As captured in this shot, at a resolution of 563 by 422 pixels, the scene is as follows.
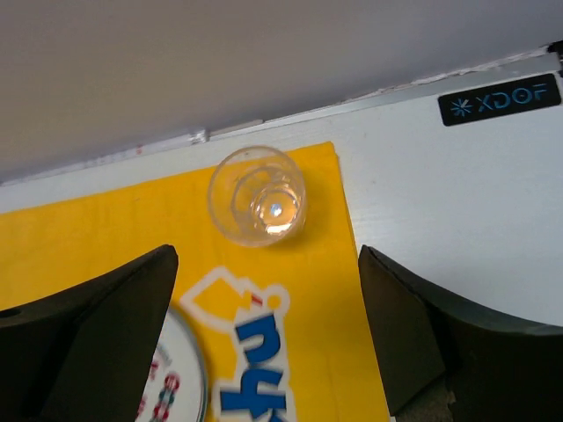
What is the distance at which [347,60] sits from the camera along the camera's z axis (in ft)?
1.05

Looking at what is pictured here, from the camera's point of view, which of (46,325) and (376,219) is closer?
(46,325)

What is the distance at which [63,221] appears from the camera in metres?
0.42

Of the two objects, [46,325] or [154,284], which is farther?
[154,284]

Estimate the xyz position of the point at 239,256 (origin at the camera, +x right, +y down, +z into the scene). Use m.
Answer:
(-0.045, 0.043, 0.369)

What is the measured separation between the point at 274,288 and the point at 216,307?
6.6 cm

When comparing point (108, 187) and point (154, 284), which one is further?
point (108, 187)

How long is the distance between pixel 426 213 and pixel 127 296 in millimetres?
302

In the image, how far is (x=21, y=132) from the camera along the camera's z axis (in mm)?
351

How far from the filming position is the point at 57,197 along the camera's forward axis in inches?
16.97

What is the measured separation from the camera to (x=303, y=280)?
0.35 metres

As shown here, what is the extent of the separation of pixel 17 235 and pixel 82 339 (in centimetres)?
45.6

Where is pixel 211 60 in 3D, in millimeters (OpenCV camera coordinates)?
(-59, -132, 289)

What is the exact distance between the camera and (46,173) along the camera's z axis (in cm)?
44.8

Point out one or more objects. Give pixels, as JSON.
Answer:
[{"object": "glass", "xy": [257, 195]}]

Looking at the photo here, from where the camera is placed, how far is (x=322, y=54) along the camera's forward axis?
1.005ft

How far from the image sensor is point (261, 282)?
36.0 centimetres

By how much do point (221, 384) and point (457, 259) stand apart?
0.875 ft
